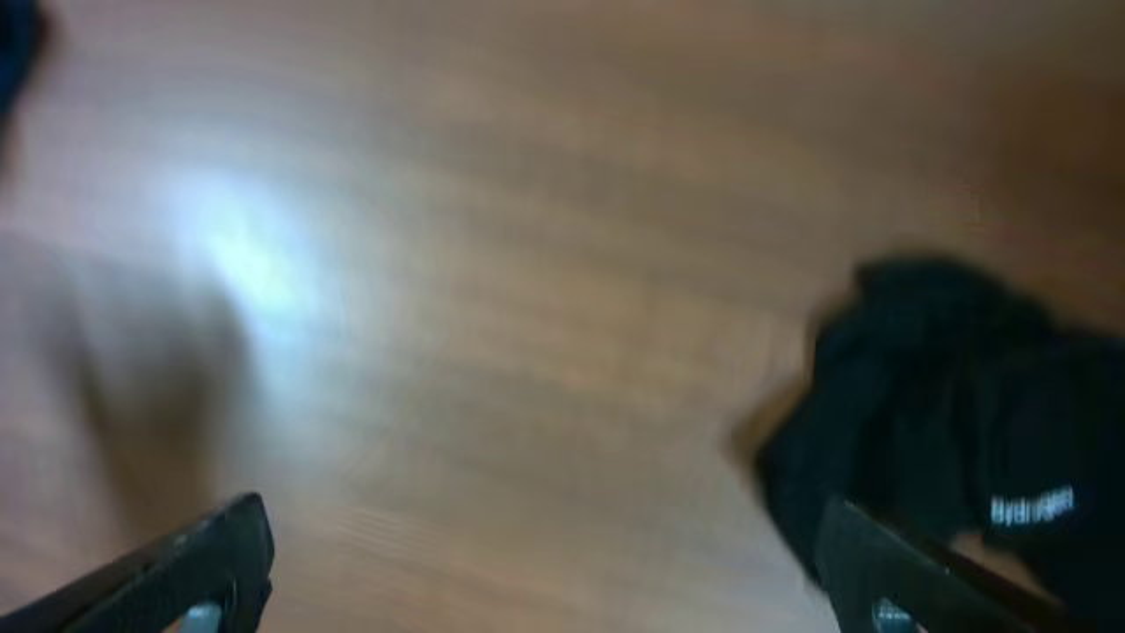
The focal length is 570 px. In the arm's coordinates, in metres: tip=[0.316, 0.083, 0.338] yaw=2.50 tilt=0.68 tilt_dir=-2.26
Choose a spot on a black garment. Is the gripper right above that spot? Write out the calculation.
Black garment: pixel (955, 428)
Spot straight below the gripper: (542, 474)
Gap right in the image ≈ 0.286 m
Gap up in the image ≈ 0.031 m
Image right, in the arm's axes = (cos(yaw), sin(yaw)) = (cos(2.50), sin(2.50)) = (-0.801, 0.598)
Image up, in the arm's axes = (-sin(yaw), cos(yaw)) = (-0.598, -0.801)
Move = gap right * image right + gap up * image up = 0.286 * (-0.801, 0.598) + 0.031 * (-0.598, -0.801) = (-0.248, 0.146) m
Goal = tip + move = (0.316, 0.083) + (-0.248, 0.146) = (0.068, 0.229) m
Distance to move = sqrt((-0.248)^2 + 0.146^2) = 0.288 m
Lined up (within 0.02 m)? 0.288 >= 0.02, so no
